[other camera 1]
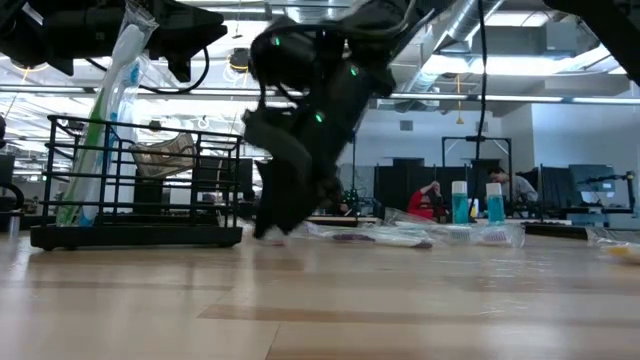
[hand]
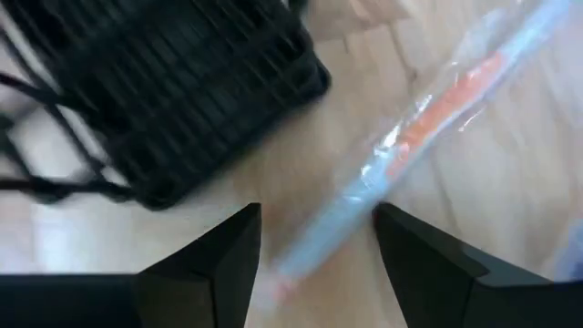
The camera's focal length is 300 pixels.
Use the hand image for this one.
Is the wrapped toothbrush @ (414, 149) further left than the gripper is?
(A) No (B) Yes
A
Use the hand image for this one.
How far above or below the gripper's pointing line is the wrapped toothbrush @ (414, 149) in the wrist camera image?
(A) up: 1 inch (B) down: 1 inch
A
